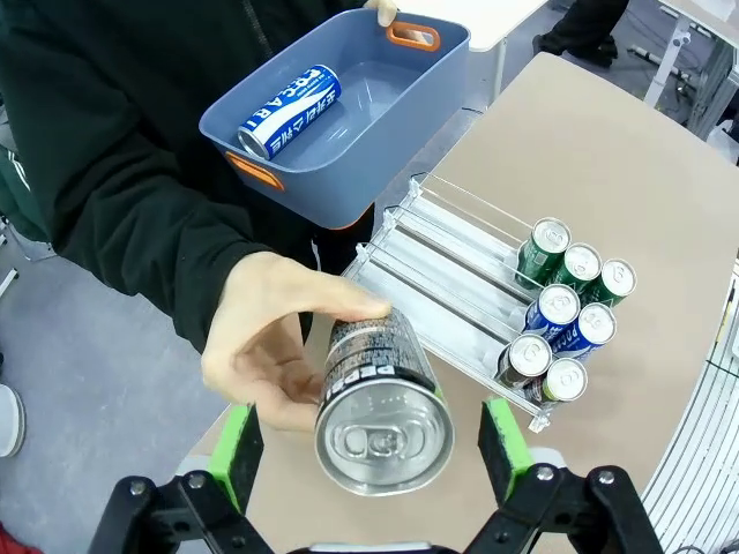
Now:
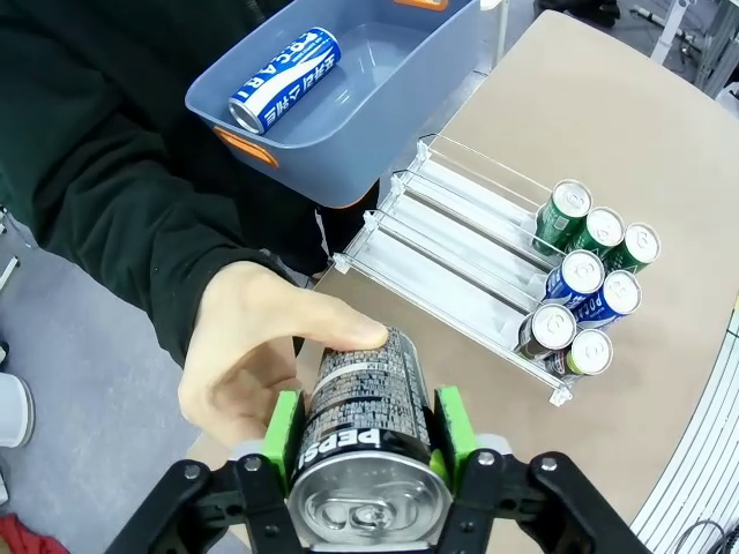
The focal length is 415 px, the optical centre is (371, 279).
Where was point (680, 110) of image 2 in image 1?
[666, 149]
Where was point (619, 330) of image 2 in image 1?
[596, 360]
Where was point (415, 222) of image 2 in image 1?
[404, 255]
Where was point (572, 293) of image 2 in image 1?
[548, 324]
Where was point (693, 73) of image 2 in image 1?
[687, 111]
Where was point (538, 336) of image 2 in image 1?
[515, 364]
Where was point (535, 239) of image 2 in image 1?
[517, 274]
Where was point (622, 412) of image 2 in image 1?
[600, 439]
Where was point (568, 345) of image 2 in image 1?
[544, 373]
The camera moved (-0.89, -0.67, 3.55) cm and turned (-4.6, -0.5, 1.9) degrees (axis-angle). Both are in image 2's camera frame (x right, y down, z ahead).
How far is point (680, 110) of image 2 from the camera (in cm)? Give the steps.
Match in image 1: (666, 149)
Lens distortion: too large to triangulate
Depth by eye ~ 63.0 cm
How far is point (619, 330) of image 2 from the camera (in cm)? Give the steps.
Match in image 1: (596, 360)
Lens distortion: too large to triangulate
Depth by eye ~ 53.2 cm
